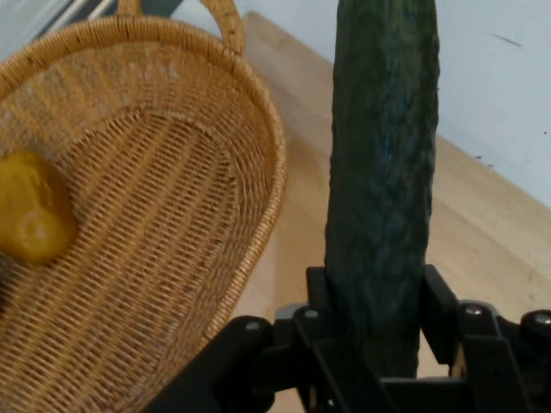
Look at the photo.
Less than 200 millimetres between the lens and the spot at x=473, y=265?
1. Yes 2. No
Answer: 2.
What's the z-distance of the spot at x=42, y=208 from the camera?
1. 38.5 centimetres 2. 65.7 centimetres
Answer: 1.
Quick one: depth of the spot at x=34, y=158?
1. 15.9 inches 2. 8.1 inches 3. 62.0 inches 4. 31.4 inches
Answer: 1.
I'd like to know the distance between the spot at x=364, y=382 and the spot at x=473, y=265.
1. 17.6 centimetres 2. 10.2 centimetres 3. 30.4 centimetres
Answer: 3.
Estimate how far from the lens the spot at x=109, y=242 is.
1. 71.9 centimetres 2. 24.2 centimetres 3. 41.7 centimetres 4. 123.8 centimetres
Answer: 3.
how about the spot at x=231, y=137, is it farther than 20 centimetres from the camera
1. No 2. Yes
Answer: 2.
